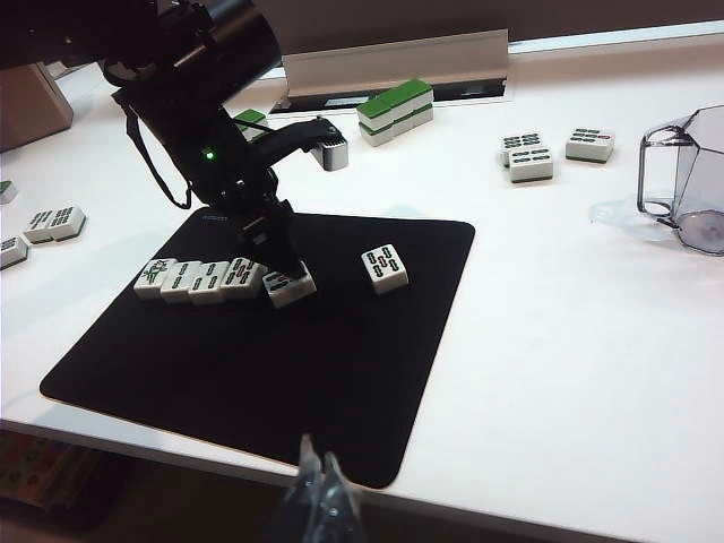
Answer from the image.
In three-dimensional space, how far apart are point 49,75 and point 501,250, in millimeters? 909
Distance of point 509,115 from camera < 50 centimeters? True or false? false
